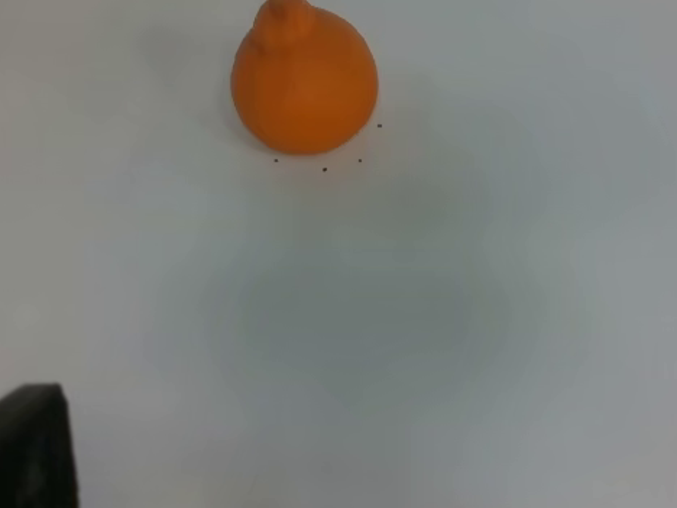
- The spot at (476, 80) and the spot at (326, 106): which is further from the camera?
- The spot at (476, 80)
- Report the depth value at the spot at (667, 112).
- Approx. 51.5cm
- Can you measure the spot at (404, 142) to the spot at (54, 251)?
- Approx. 20.0cm
- Between the spot at (515, 174) and the spot at (476, 80), how far is it?
- Approx. 8.1cm
- What distance separates the spot at (404, 142) from the camera?
- Approx. 50.7cm
- How much distance separates the camera from the spot at (515, 174)?
- Approx. 48.7cm
